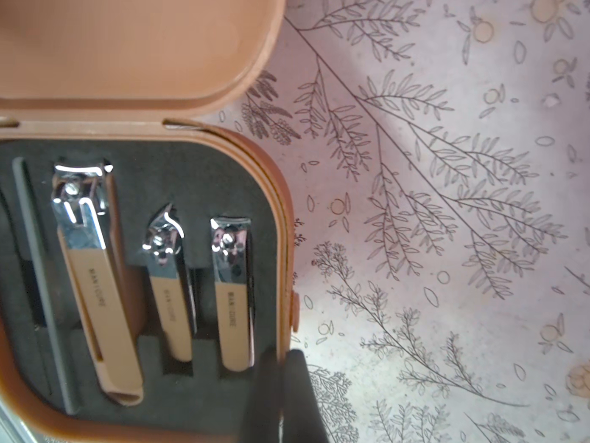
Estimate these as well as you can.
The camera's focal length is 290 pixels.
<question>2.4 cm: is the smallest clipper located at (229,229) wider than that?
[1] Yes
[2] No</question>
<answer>2</answer>
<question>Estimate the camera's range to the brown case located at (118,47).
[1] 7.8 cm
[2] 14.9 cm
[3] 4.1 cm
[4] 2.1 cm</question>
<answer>1</answer>
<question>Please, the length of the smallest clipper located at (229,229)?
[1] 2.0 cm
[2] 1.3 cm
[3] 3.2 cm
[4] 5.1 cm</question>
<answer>4</answer>
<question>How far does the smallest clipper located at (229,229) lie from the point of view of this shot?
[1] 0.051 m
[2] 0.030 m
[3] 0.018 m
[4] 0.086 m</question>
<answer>4</answer>
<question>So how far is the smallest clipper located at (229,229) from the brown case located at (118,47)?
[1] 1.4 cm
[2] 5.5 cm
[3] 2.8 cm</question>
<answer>2</answer>
